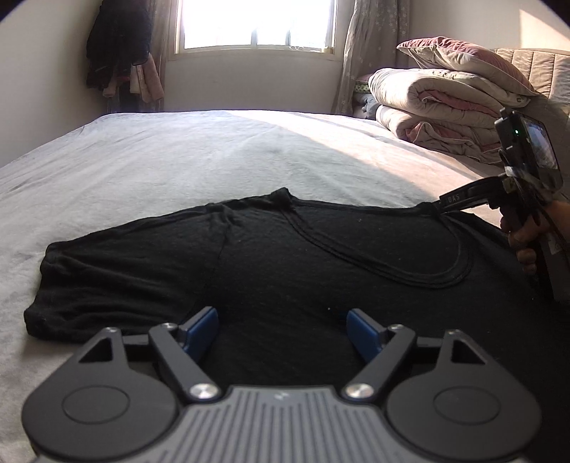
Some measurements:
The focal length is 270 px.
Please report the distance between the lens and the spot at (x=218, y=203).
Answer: 26.1 cm from the camera.
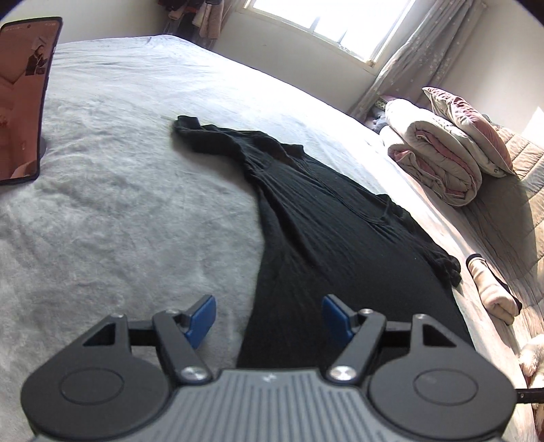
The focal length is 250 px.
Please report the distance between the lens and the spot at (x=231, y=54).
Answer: 197.2 cm from the camera.
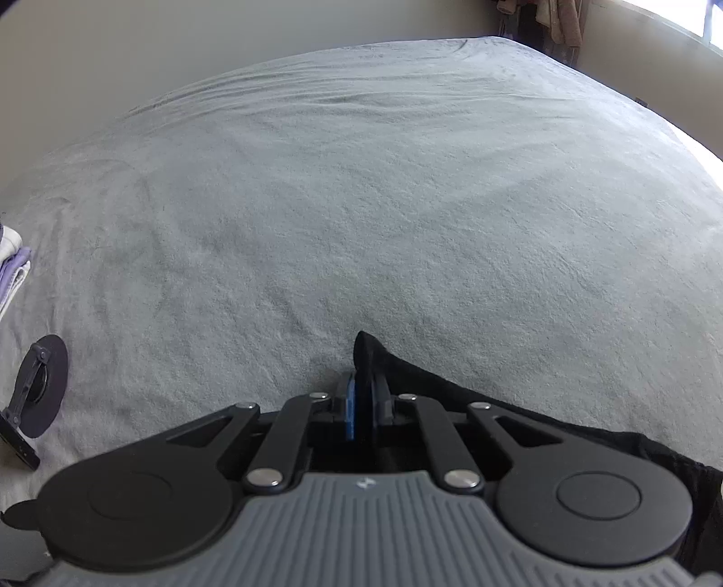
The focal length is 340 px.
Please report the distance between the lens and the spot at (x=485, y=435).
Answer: 7.5 cm from the camera.
